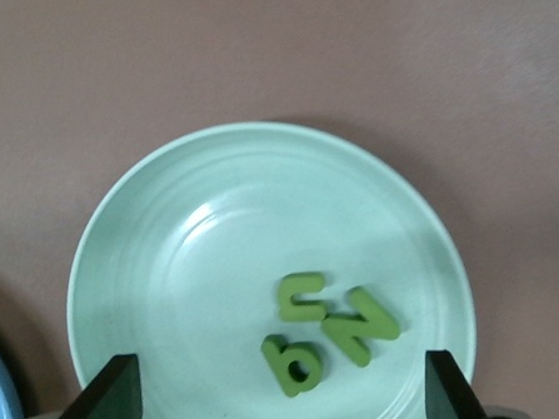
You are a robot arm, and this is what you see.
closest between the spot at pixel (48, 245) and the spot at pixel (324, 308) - The spot at pixel (324, 308).
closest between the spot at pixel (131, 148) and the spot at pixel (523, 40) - The spot at pixel (523, 40).
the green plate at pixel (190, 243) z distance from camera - 26.0 centimetres.
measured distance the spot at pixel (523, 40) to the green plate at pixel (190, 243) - 19.3 centimetres.
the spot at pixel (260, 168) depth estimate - 24.1 centimetres.
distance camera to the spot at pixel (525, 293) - 23.2 centimetres.
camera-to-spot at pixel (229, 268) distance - 25.8 centimetres.
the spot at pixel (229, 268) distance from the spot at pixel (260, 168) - 5.6 centimetres.
